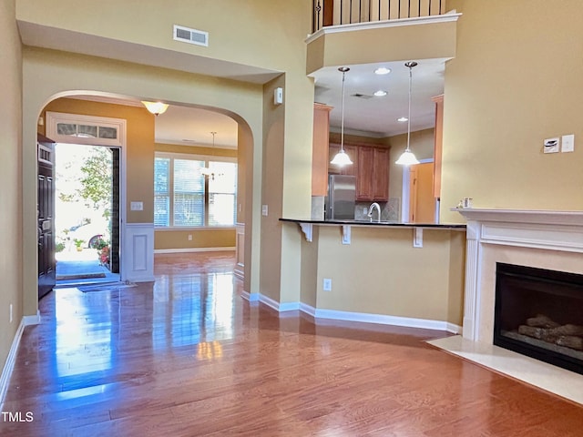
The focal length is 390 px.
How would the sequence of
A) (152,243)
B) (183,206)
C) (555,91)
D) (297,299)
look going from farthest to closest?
(183,206), (152,243), (297,299), (555,91)

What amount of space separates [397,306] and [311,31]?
3.17m

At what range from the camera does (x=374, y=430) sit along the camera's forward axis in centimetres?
205

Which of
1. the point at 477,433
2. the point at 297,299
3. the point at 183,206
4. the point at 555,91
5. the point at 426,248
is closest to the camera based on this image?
the point at 477,433

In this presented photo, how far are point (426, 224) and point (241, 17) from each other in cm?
276

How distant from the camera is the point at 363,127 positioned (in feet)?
23.8

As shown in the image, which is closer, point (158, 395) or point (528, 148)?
point (158, 395)

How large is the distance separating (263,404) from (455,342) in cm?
195

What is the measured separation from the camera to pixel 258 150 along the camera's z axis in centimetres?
480

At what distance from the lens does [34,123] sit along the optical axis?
3648 millimetres

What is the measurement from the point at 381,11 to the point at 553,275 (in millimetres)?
3125

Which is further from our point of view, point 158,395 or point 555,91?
point 555,91

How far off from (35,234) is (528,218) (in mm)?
4388

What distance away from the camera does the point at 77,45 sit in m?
3.51

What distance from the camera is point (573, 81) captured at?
2885mm

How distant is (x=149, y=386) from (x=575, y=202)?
3284 mm

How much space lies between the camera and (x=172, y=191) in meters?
9.56

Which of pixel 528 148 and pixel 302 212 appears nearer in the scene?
pixel 528 148

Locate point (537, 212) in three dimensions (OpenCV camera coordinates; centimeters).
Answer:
(180, -4, 282)

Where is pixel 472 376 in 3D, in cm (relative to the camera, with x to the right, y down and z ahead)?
(128, 112, 274)

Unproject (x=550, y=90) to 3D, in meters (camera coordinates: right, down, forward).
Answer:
(2.03, -1.00, 3.03)

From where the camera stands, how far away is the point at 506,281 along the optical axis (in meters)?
3.26

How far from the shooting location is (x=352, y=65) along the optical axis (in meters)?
3.97
